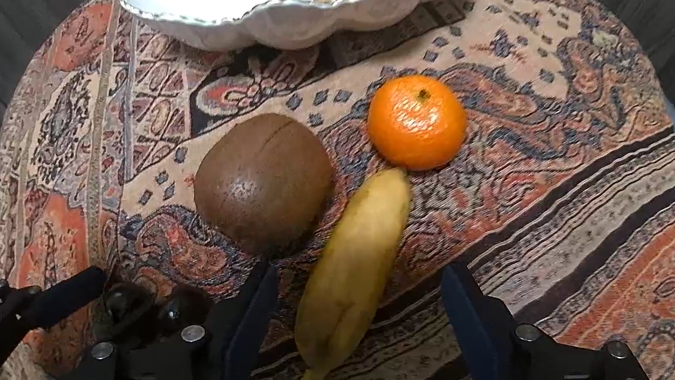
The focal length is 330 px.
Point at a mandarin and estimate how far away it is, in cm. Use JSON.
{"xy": [416, 121], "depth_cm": 14.1}
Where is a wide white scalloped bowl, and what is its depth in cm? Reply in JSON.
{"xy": [225, 24], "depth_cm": 14.7}
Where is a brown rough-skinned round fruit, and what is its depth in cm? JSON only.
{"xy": [263, 186], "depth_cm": 12.1}
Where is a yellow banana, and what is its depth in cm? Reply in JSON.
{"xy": [354, 272], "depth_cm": 12.4}
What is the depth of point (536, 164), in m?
0.163
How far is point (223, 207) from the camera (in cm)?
12.1
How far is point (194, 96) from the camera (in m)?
0.200
